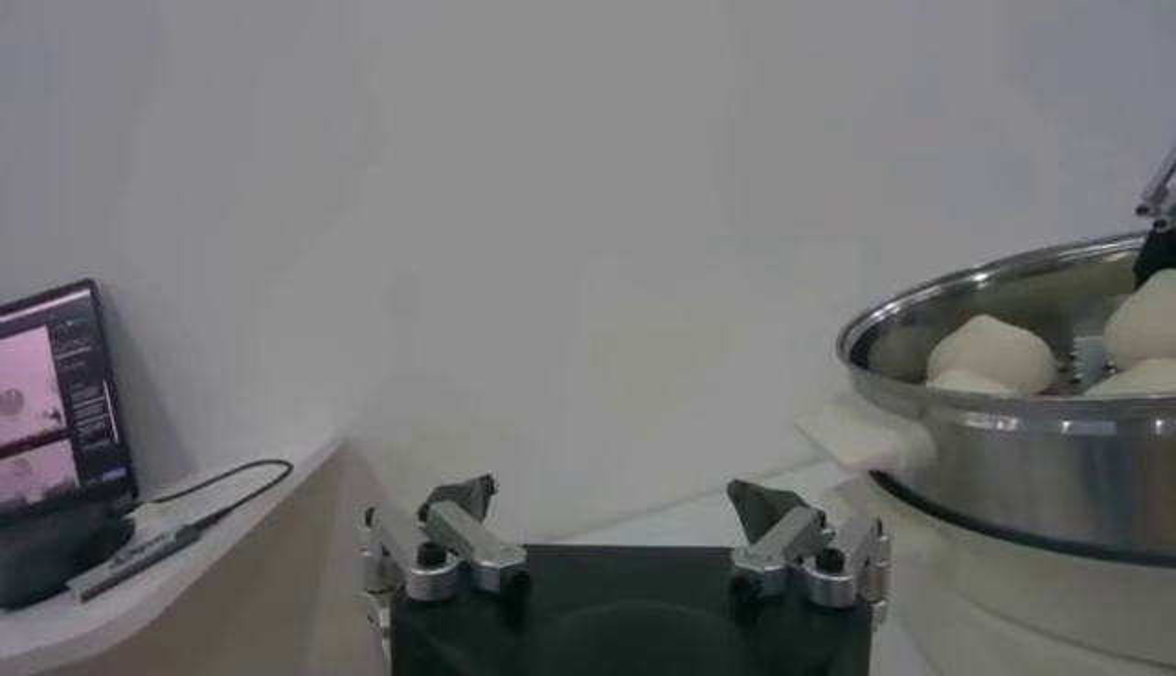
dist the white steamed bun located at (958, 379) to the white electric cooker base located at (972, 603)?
0.152 metres
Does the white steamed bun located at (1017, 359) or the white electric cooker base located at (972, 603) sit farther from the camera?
The white steamed bun
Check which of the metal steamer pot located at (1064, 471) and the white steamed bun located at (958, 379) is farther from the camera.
The white steamed bun
